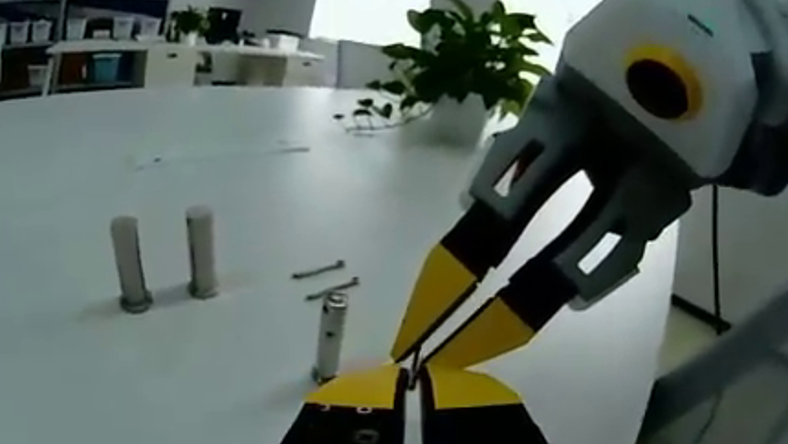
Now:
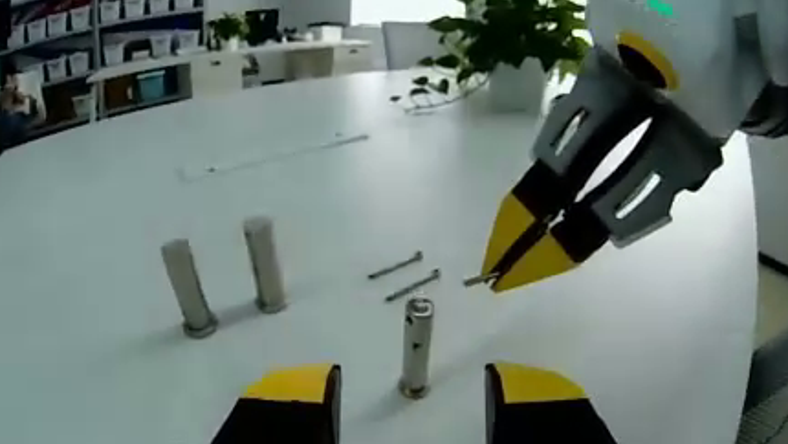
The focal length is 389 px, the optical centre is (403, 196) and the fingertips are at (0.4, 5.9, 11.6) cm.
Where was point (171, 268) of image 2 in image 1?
[117, 243]
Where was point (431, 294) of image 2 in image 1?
[347, 293]
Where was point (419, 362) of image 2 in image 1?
[331, 352]
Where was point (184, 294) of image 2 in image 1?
[125, 270]
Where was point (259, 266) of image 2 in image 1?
[196, 253]
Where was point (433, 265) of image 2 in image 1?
[353, 273]
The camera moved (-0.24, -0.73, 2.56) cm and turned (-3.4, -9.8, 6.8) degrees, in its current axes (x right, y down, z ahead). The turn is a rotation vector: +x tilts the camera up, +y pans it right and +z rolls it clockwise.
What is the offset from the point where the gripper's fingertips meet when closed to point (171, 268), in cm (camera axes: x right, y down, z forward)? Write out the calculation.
Same point in image 1: (117, 243)
Lens distortion: too large to triangulate
Estimated depth ≈ 19.7 cm
Right of the camera ≈ -13.7 cm
Down from the camera ≈ 4.3 cm
From the fingertips = (right, down, depth) − fingertips = (-13.7, 4.3, 19.7) − (0.4, 5.9, 11.6) = (-14.1, -1.6, 8.1) cm
Is that point where the fingertips would close? no
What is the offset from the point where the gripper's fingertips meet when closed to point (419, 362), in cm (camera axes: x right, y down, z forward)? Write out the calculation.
Same point in image 1: (331, 352)
Lens distortion: small
Corrected for the turn = (331, 352) rotated by (3.4, 9.8, -6.8) degrees = (416, 327)
Disparity in y = 327 − 362 = -35 px
Pixels from centre = 327 − 196 = 131 px
Depth = (focal length × move down − pixels from centre × move ahead) / disparity = (389 × (-0.73) − 131 × 2.56) / (-35) = (-283.97 − 335.36) / (-35) = -619.33 / (-35) = 17.7 cm
Right of the camera ≈ 0.8 cm
Down from the camera ≈ 8.1 cm
From the fingertips = (right, down, depth) − fingertips = (0.8, 8.1, 17.7) − (0.4, 5.9, 11.6) = (0.4, 2.2, 6.1) cm
Is that point where the fingertips would close? no
